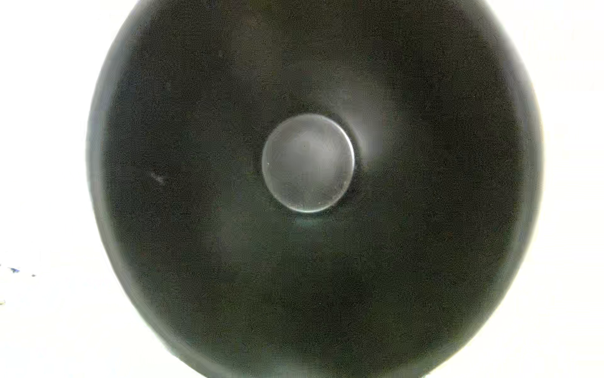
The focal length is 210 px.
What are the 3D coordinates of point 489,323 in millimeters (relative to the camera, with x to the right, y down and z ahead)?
(140, 93, 155)

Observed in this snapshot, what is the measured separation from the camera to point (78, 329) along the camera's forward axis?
17.3cm

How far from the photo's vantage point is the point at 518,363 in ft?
0.520

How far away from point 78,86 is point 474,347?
13.12 inches

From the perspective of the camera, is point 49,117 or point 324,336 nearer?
point 324,336

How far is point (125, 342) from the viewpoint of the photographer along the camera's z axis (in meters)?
0.173

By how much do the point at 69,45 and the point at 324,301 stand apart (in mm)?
217

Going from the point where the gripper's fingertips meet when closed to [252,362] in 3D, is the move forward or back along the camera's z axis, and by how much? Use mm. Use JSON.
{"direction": "back", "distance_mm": 35}

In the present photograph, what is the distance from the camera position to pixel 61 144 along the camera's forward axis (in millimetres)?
151

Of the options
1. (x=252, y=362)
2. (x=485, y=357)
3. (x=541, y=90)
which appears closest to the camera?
(x=252, y=362)

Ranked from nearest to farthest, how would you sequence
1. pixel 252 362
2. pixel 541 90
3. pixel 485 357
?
pixel 252 362 → pixel 541 90 → pixel 485 357

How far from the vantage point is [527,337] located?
0.155 m

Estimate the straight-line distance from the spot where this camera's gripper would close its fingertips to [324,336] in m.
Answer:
0.033

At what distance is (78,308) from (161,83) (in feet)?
0.698

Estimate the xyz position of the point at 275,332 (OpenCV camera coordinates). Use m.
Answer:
(-0.007, 0.040, 0.062)

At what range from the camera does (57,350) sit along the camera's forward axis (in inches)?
6.99

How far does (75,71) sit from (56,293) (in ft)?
0.527

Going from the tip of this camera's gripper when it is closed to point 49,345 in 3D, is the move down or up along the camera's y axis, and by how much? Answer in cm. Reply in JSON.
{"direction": "down", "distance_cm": 7.4}

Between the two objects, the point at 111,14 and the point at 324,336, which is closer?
the point at 324,336

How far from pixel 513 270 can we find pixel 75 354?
0.984 ft

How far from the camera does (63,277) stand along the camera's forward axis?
167 mm

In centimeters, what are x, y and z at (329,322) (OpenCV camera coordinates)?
(1.1, 4.5, 7.5)

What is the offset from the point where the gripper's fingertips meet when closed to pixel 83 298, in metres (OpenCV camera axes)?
(-0.170, 0.033, 0.074)

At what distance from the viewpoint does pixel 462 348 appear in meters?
0.159

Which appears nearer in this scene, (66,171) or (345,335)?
(345,335)

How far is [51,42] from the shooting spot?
14.2 cm
